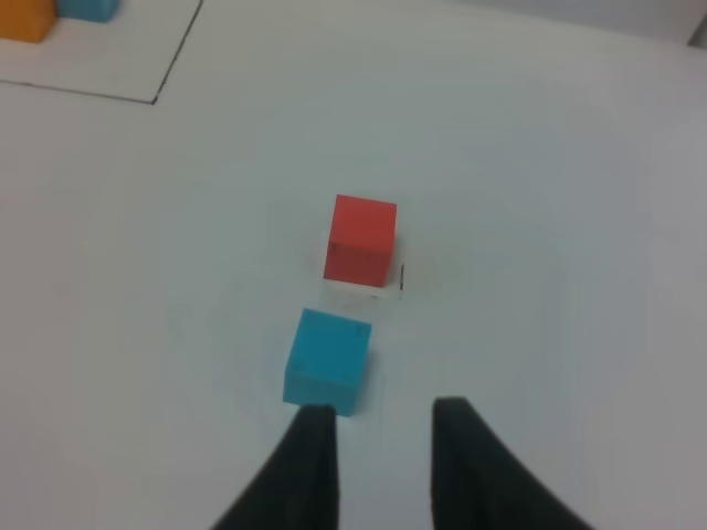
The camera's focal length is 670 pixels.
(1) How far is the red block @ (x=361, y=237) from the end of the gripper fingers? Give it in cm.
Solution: 29.2
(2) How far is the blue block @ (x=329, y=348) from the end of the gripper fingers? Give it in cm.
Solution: 24.5
